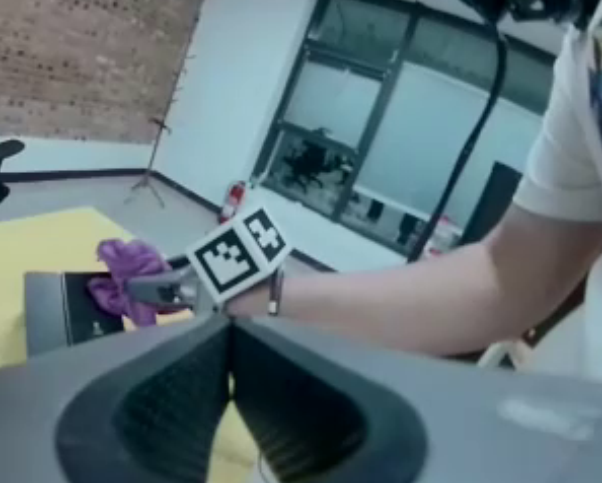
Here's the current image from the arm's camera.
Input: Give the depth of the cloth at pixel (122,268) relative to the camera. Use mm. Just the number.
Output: 336
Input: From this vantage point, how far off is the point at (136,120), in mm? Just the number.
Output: 2393
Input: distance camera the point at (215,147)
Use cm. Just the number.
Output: 269.6
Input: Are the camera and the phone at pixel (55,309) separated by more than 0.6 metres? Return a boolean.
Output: False
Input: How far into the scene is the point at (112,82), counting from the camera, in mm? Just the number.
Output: 1923
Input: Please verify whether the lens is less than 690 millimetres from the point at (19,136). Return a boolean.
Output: False
